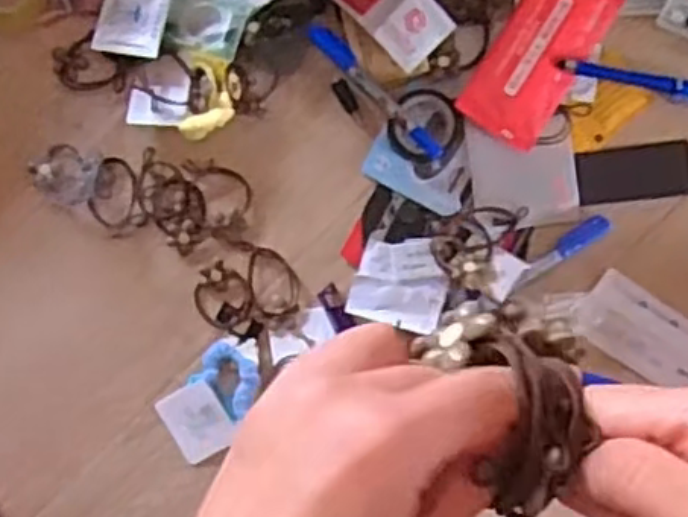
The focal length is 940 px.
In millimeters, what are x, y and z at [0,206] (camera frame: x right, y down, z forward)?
(-264, -41, 705)

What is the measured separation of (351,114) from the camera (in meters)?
0.715

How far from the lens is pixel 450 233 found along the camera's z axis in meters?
0.716

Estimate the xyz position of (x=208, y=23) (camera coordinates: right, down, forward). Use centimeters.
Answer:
(-10.1, -17.4, 70.1)

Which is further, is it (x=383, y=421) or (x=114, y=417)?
(x=114, y=417)

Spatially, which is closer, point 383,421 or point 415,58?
point 383,421

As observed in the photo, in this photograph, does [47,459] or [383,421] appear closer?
[383,421]

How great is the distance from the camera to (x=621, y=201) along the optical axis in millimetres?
726

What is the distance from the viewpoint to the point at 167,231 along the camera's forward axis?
2.317ft

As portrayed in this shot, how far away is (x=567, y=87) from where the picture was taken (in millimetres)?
717

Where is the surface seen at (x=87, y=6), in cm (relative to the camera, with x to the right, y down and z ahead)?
(-19.7, -19.2, 71.0)

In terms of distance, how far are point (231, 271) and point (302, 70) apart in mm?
160

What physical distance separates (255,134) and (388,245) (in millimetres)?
130

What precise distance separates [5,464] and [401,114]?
1.320 feet

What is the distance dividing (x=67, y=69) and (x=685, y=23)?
18.03 inches

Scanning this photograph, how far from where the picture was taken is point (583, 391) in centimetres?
29.0

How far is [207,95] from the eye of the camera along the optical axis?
2.273ft

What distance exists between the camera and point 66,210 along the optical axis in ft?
2.313

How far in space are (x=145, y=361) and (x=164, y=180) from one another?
0.456ft

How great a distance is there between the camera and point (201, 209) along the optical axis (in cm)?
70.9

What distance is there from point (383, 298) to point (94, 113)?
0.260 m
